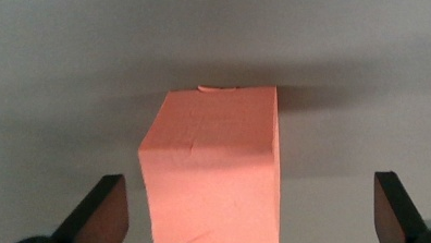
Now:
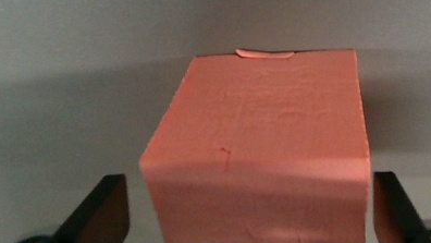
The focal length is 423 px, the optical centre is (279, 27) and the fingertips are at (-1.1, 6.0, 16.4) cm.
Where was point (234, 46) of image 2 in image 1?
[196, 84]
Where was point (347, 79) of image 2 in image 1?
[268, 103]
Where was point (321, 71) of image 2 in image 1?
[254, 98]
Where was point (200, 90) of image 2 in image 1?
[174, 110]
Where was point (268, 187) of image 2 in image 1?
[216, 166]
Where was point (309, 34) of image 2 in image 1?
[247, 74]
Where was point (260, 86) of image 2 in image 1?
[213, 108]
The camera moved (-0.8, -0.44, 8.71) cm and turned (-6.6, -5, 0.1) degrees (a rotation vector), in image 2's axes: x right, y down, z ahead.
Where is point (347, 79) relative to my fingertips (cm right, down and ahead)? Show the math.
Match in image 1: (268, 103)
Lens distortion: small
Corrected for the turn = (268, 103) rotated by (6.6, 5, -0.1) degrees = (305, 54)
Parallax in x = 305 - 347 = -42 px
Pixels from centre = 305 - 279 = 26 px
Depth = (focal length * move right - pixels from centre * move ahead) / parallax = (423 * (-0.8) - 26 * 8.71) / (-42) = (-338.4 - 226.46) / (-42) = -564.86 / (-42) = 13.4 cm
Right of the camera = (x - centre x) * depth / focal length = (347 - 279) * 13.4 / 423 = 2.2 cm
Down from the camera = (y - centre y) * depth / focal length = (79 - 27) * 13.4 / 423 = 1.6 cm
From the fingertips = (right, down, depth) - fingertips = (2.2, 1.6, 13.4) - (-1.1, 6.0, 16.4) = (3.3, -4.4, -3.0) cm
Would closing now pinch that exact spot? no
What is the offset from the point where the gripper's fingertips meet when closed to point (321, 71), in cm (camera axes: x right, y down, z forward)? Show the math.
Match in image 1: (254, 98)
Lens distortion: small
Corrected for the turn = (254, 98) rotated by (6.6, 5, -0.1) degrees = (291, 49)
Parallax in x = 291 - 321 = -30 px
Pixels from centre = 291 - 279 = 12 px
Depth = (focal length * move right - pixels from centre * move ahead) / parallax = (423 * (-0.8) - 12 * 8.71) / (-30) = (-338.4 - 104.52) / (-30) = -442.92 / (-30) = 14.8 cm
Right of the camera = (x - centre x) * depth / focal length = (321 - 279) * 14.8 / 423 = 1.5 cm
Down from the camera = (y - centre y) * depth / focal length = (71 - 27) * 14.8 / 423 = 1.5 cm
From the fingertips = (right, down, depth) - fingertips = (1.5, 1.5, 14.8) - (-1.1, 6.0, 16.4) = (2.6, -4.5, -1.6) cm
Would closing now pinch that exact spot? no
